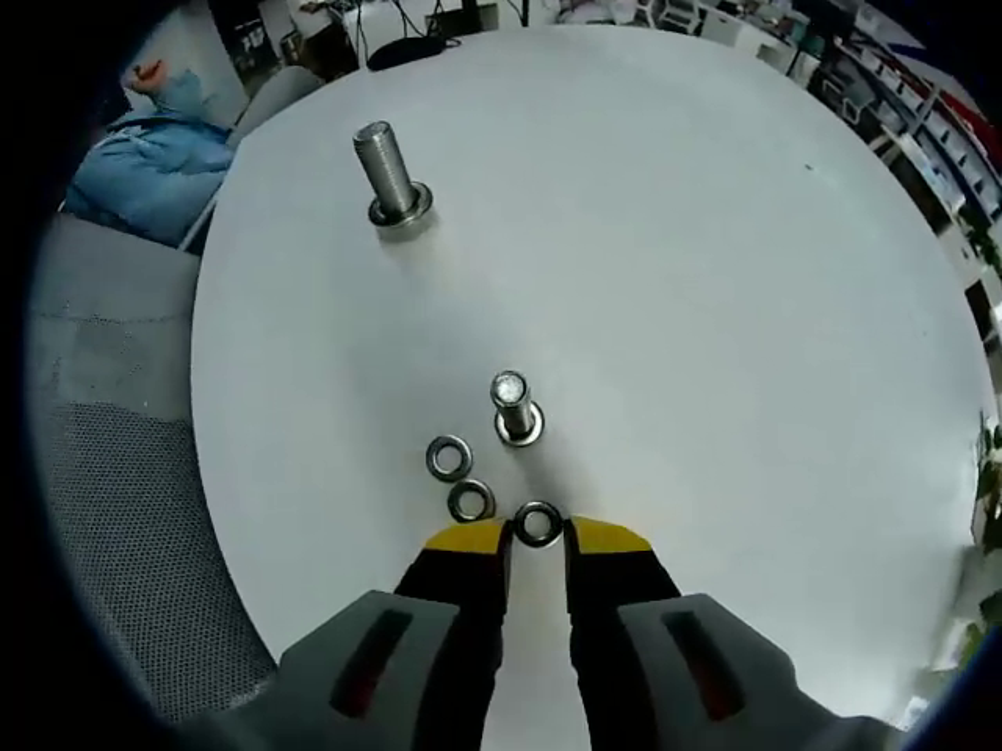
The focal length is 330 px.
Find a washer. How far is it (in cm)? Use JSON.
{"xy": [446, 441], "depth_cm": 13.2}
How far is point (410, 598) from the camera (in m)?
0.06
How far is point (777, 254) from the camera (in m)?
0.16
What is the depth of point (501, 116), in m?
0.20
